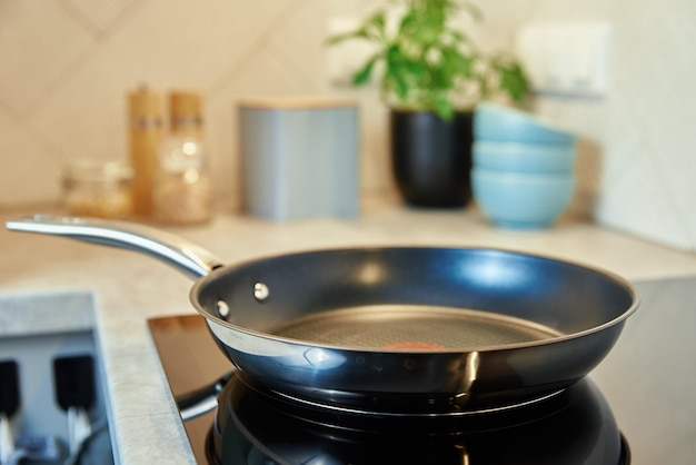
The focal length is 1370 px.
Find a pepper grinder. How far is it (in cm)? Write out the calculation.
Position in the image: (184, 165)
Edges: (182, 224), (186, 91)
Apparent span = √((186 - 182)² + (224 - 91)²) = 133 px
Actual span ≈ 17.0 cm
Distance from the camera = focal length · actual span / apparent span = 1370 · 17.0 / 133 = 175.1 cm
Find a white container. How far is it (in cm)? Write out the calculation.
Position in the image: (300, 157)
Edges: (266, 98), (335, 216)
Apparent span = √((335 - 266)² + (216 - 98)²) = 137 px
Actual span ≈ 18.0 cm
Distance from the camera = focal length · actual span / apparent span = 1370 · 18.0 / 137 = 180.0 cm
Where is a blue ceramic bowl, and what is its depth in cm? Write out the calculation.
Position in the image: (522, 197)
Edges: (473, 193), (570, 199)
Apparent span = √((570 - 473)² + (199 - 193)²) = 97 px
Actual span ≈ 12.6 cm
Distance from the camera = focal length · actual span / apparent span = 1370 · 12.6 / 97 = 178.0 cm
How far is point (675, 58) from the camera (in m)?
1.65
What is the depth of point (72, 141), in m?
1.86
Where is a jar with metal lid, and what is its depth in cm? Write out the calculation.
Position in the image: (98, 188)
Edges: (62, 180), (130, 194)
Apparent span = √((130 - 62)² + (194 - 180)²) = 69 px
Actual span ≈ 8.8 cm
Distance from the camera = focal length · actual span / apparent span = 1370 · 8.8 / 69 = 174.7 cm
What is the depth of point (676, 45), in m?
1.65
